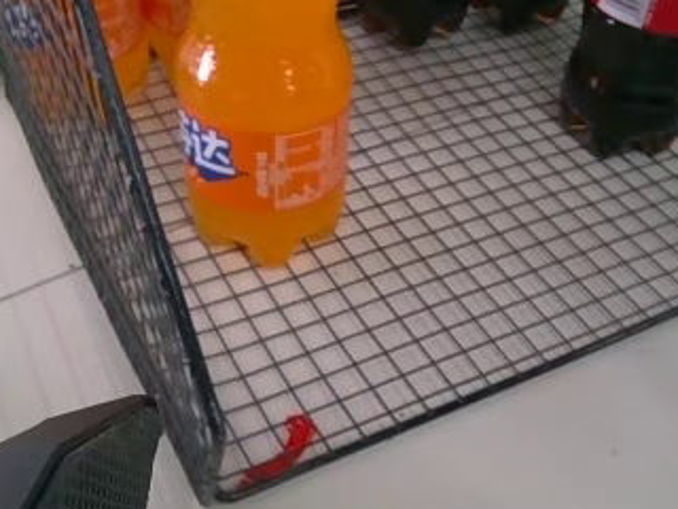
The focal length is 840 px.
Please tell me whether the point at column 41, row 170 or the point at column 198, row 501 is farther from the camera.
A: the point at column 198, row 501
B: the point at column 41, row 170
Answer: B: the point at column 41, row 170
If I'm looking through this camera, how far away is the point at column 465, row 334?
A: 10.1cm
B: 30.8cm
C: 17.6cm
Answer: B: 30.8cm
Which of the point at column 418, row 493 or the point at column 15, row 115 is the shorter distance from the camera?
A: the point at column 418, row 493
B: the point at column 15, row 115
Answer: A: the point at column 418, row 493
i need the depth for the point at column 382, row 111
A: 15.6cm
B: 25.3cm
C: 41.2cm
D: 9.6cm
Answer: C: 41.2cm
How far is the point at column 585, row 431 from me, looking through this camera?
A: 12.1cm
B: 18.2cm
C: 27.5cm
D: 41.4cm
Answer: C: 27.5cm
